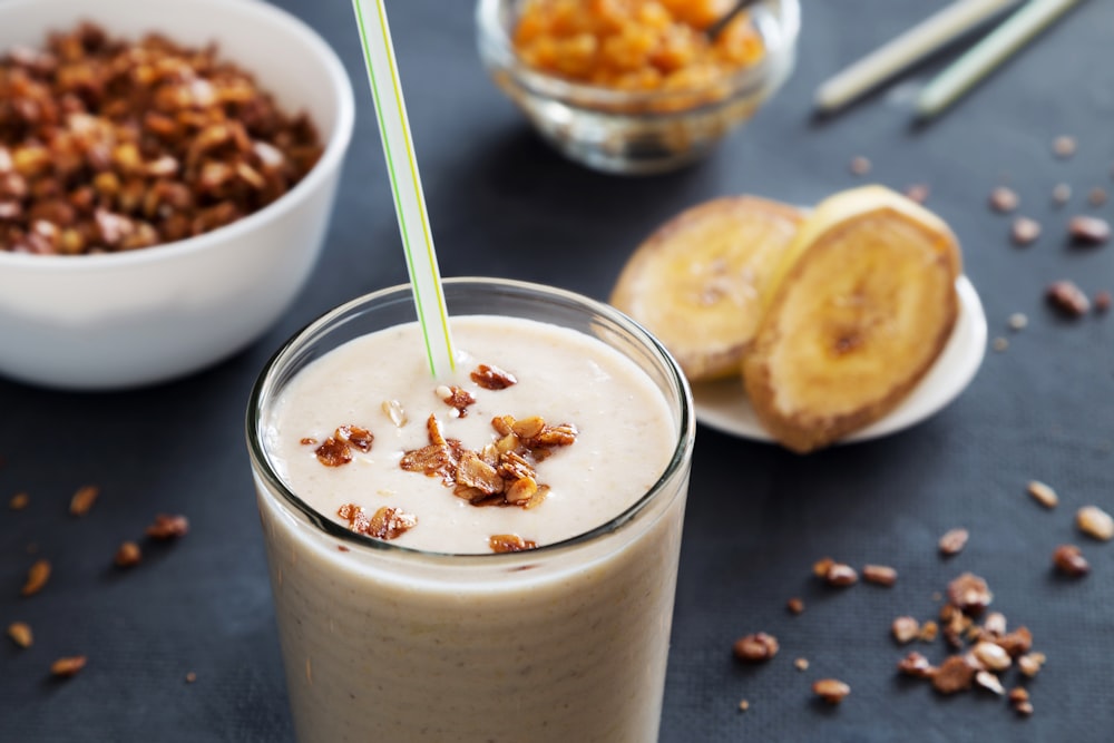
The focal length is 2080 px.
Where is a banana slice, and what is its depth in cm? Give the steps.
Position in the image: (852, 315)
Opposite edges: (783, 442), (915, 204)
Size in the image = sqrt((915 - 783)**2 + (442 - 204)**2) = 272 px
Real size ~ 6.6 cm
Distance from the camera = focal length * real size / size in the image = 2080 * 6.6 / 272 = 50.5 cm
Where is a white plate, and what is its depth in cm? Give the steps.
Position in the image: (914, 408)
Opposite edges: (700, 421), (985, 352)
Size in the image = sqrt((985 - 700)**2 + (421 - 352)**2) = 293 px
Real size ~ 7.2 cm
Distance from the camera = focal length * real size / size in the image = 2080 * 7.2 / 293 = 51.1 cm
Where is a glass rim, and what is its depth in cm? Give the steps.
Position in the image: (469, 557)
Opposite edges: (248, 437), (693, 413)
Size in the image = sqrt((693 - 248)**2 + (437 - 413)**2) = 446 px
Real size ~ 8.0 cm
Distance from the camera = focal length * real size / size in the image = 2080 * 8.0 / 446 = 37.3 cm
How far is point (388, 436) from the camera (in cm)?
37.8
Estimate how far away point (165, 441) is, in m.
0.506
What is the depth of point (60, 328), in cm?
48.9
